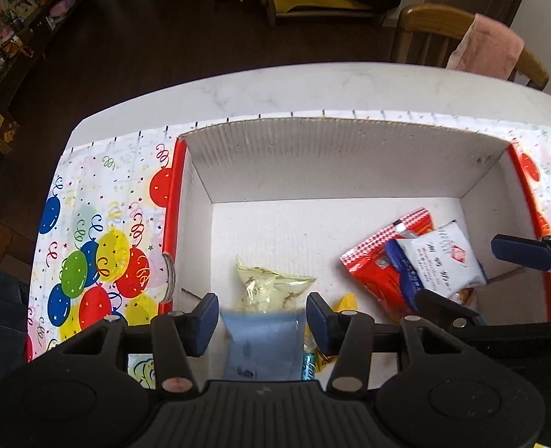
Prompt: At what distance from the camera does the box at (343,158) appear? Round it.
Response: 22 centimetres

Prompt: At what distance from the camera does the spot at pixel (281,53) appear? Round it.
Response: 142 centimetres

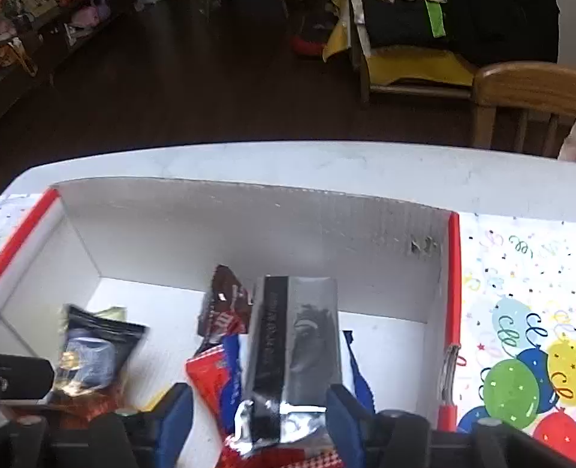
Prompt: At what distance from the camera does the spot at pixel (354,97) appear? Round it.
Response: 202 centimetres

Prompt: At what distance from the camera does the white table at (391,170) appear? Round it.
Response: 44 centimetres

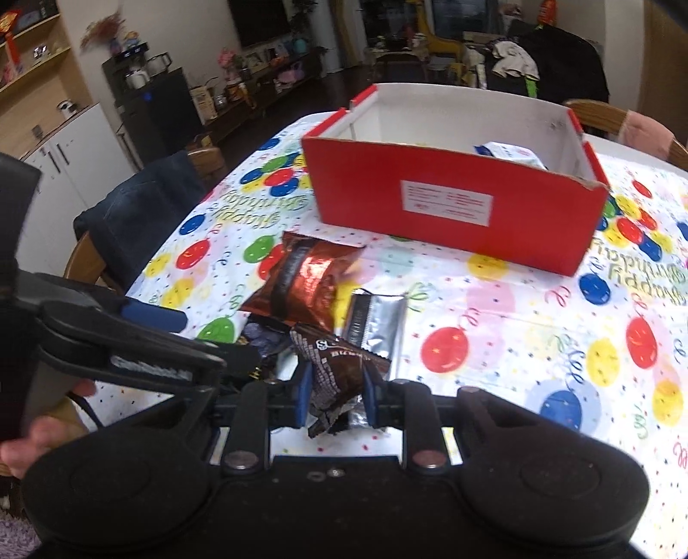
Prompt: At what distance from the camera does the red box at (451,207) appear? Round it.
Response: 26 centimetres

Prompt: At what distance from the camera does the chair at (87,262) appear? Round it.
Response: 45 centimetres

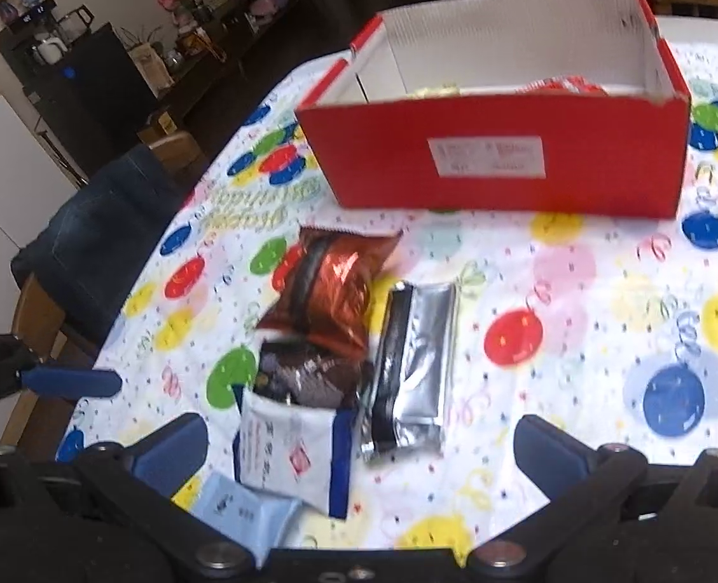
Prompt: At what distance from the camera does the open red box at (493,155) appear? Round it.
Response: 31 centimetres

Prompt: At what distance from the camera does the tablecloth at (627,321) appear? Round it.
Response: 26 centimetres

